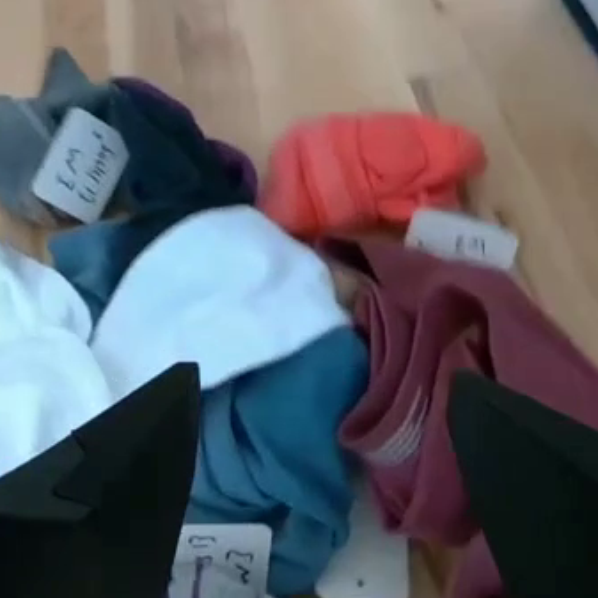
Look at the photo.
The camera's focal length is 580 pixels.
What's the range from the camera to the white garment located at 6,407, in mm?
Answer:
222 millimetres.
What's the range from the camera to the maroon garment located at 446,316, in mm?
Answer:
216 millimetres.
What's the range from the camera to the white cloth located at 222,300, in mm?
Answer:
222 millimetres.
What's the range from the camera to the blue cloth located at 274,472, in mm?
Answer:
204 millimetres.
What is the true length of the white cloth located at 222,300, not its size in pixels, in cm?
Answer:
That's around 10.5 centimetres.
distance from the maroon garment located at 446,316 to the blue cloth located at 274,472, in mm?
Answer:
Somewhere around 86 millimetres.
